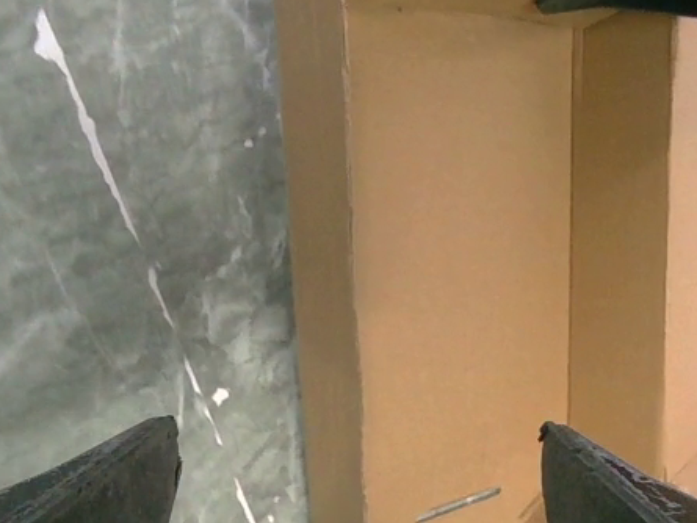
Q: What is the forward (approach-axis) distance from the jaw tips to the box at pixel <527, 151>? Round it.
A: 9 in
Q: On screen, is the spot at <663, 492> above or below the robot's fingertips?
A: below
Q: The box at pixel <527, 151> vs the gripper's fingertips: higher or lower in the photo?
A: higher
